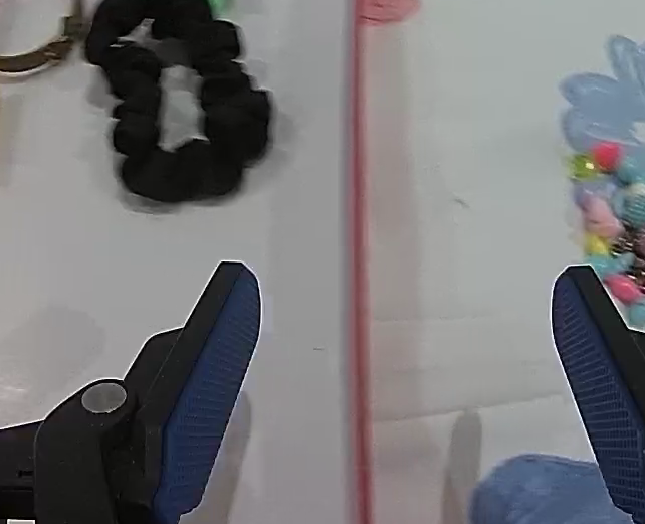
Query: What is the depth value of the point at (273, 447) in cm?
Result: 17.6
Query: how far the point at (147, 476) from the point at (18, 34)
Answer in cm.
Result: 22.2
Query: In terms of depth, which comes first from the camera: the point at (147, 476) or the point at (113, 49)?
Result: point at (147, 476)
